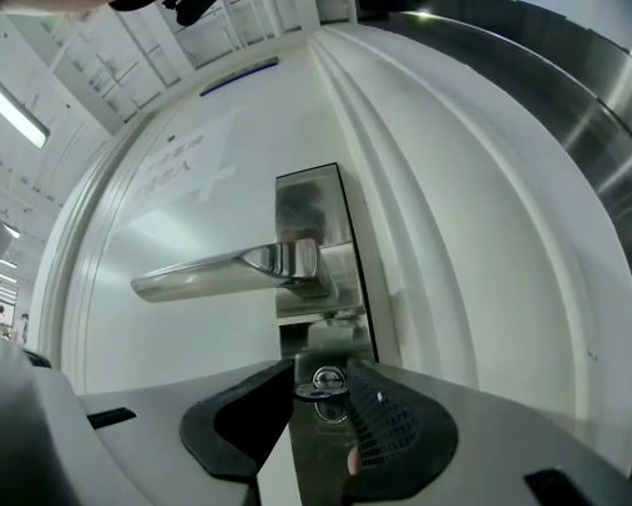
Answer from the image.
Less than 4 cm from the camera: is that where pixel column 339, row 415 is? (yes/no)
no
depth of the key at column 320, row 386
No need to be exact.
11 cm
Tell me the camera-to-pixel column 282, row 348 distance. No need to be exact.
12 cm
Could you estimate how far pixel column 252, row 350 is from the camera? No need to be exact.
13 cm
